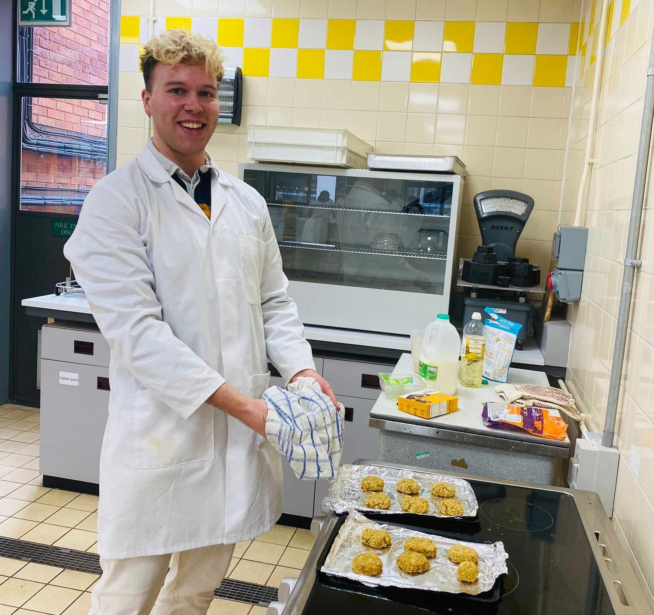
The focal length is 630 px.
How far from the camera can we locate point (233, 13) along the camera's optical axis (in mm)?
3602

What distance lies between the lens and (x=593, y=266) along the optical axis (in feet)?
7.14

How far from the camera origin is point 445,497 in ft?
4.54

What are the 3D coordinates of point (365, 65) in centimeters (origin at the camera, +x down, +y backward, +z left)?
(-134, -348, -21)

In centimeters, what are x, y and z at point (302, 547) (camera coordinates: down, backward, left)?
(111, -289, 11)

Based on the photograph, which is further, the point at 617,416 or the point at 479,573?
the point at 617,416

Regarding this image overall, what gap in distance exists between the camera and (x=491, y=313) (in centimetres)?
236

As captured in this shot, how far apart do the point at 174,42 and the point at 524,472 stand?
1501mm

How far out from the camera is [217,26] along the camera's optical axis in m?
3.63

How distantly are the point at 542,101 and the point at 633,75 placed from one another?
1571 millimetres

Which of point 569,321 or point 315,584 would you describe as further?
point 569,321

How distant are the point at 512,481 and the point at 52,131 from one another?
13.6 feet

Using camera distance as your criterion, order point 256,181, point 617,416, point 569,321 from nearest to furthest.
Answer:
point 617,416 → point 569,321 → point 256,181

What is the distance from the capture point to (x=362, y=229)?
317cm

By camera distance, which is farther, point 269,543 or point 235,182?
point 269,543

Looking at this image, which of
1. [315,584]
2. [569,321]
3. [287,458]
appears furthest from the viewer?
[569,321]

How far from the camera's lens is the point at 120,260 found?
4.96 ft

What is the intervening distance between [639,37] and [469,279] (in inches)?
50.9

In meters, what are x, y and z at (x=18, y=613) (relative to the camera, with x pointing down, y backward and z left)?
(1.12, -2.30, 1.13)

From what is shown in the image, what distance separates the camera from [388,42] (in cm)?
343

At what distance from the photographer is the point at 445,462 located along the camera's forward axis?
1.87m

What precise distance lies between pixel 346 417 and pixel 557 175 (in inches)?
66.4

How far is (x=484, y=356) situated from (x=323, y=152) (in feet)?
4.15
